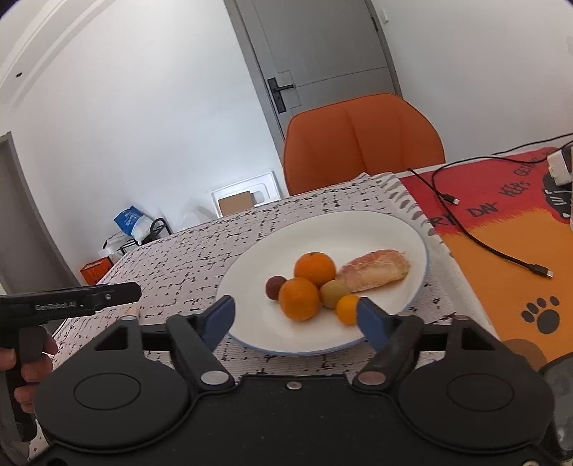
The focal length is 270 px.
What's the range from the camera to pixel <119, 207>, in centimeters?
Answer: 192.4cm
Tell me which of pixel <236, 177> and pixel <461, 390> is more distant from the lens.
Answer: pixel <236, 177>
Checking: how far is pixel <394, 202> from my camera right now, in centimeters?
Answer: 38.2cm
